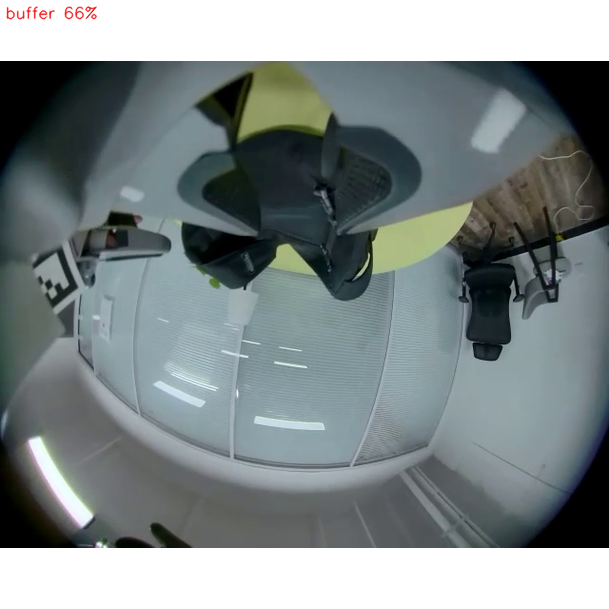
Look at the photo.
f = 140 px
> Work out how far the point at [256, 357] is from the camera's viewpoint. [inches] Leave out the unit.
36.9
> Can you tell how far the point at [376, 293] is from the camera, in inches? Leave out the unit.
39.9
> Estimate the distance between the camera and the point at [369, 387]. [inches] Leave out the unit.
38.0
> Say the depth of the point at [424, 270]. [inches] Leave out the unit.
42.2
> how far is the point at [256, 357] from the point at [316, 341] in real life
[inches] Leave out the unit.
17.0
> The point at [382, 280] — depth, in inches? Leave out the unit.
40.3
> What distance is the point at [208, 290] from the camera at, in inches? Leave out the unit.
37.3
